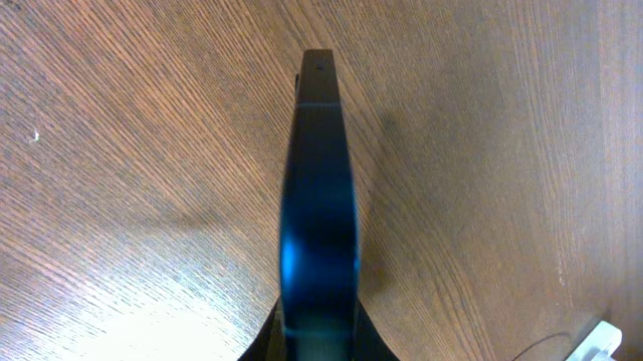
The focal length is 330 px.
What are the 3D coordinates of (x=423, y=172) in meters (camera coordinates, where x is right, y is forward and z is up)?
(0.081, 0.263, 0.007)

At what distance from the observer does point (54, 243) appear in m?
0.165

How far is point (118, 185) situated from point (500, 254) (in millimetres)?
360

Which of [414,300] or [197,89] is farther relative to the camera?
[414,300]

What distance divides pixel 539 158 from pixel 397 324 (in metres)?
0.219

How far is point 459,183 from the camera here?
0.287 meters

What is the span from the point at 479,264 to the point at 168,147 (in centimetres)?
31.5

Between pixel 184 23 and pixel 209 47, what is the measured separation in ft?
0.051

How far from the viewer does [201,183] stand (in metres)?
0.188

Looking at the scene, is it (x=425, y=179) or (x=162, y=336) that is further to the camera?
(x=425, y=179)

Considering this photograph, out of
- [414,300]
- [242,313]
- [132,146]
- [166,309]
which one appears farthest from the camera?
[414,300]

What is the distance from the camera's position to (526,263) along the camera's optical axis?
0.384 meters

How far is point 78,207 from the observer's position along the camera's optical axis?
0.165 meters

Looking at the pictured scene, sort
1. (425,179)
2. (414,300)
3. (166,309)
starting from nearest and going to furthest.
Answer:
(166,309) < (425,179) < (414,300)

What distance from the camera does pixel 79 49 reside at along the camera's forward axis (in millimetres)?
146

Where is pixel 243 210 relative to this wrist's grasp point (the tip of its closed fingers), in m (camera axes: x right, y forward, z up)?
(-0.048, 0.109, 0.016)

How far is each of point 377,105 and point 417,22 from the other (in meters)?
0.061

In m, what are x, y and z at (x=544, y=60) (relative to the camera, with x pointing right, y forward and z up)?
(0.197, 0.287, 0.108)

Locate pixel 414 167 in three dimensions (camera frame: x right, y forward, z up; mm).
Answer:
(72, 257, 11)

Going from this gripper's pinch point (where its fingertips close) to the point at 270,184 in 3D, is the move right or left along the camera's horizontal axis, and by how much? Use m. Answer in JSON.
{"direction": "left", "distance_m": 0.032}

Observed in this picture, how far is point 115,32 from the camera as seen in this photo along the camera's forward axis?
15.0 cm

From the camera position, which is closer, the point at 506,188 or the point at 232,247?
the point at 232,247

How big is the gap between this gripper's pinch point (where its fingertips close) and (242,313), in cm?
15.6

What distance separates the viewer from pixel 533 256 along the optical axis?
386 mm

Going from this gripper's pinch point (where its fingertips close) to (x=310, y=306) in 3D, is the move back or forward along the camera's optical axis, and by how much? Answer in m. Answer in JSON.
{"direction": "back", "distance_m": 0.039}

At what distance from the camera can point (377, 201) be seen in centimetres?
25.0

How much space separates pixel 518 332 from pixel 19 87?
546mm
